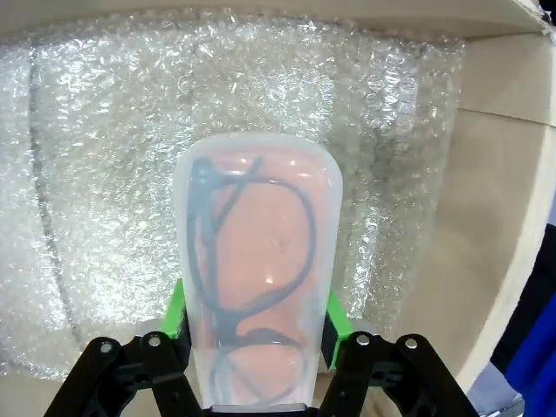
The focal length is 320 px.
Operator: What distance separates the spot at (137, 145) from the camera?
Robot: 14.5 cm
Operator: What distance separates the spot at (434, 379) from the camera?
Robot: 7.9 cm
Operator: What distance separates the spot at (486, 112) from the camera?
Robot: 11.2 cm
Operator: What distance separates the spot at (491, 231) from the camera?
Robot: 11.3 cm
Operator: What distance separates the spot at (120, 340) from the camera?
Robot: 18.4 cm
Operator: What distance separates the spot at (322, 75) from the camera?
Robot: 14.6 cm
